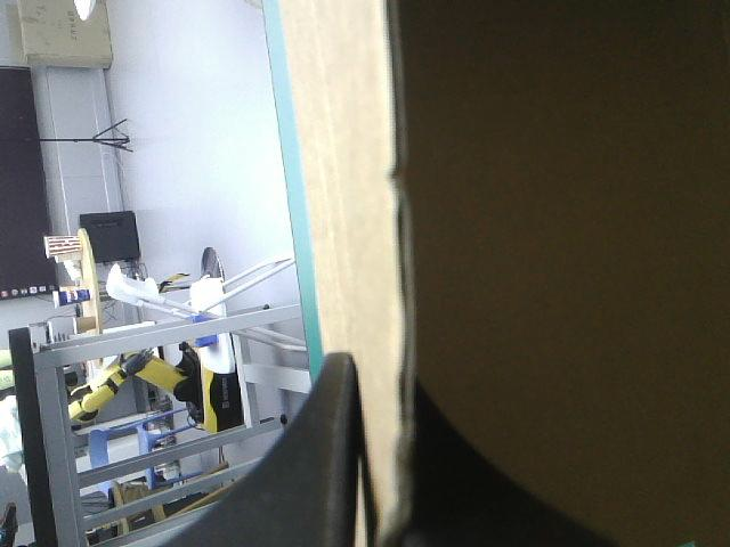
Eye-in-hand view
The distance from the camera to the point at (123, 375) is 3.12 m.
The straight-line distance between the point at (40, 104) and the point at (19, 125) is 0.23 m.
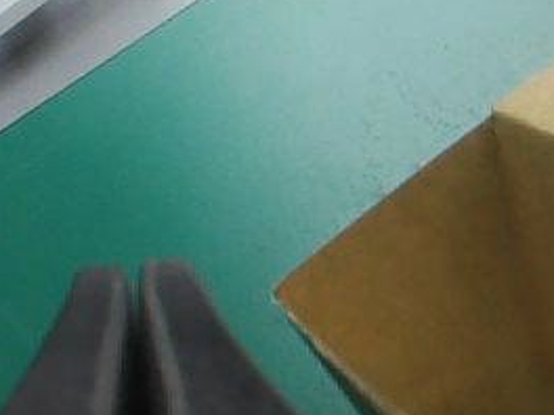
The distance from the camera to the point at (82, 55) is 1.91 m.
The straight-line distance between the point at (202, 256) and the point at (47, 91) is 1.37 m.
